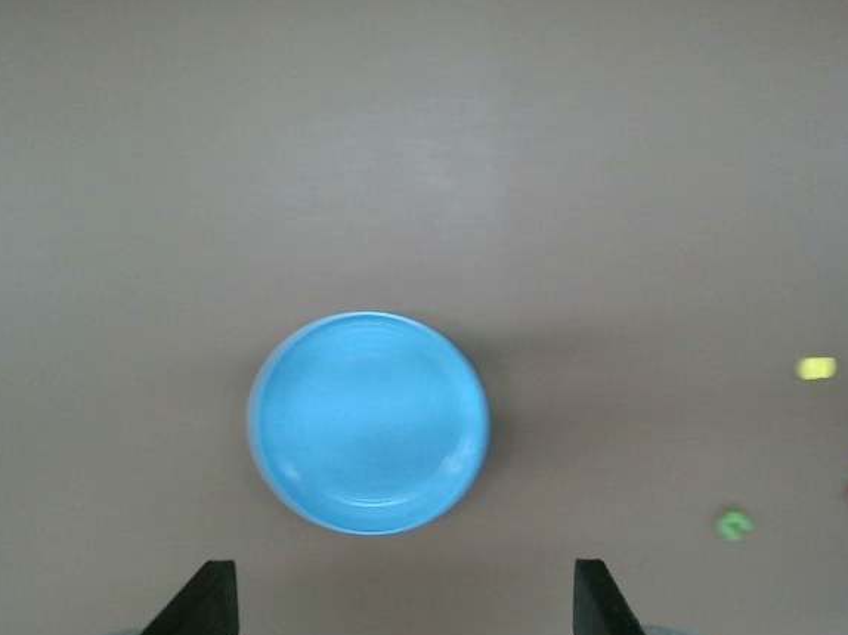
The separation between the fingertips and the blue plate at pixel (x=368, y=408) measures 34.2 cm.
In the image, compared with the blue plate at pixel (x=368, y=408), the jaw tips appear lower.
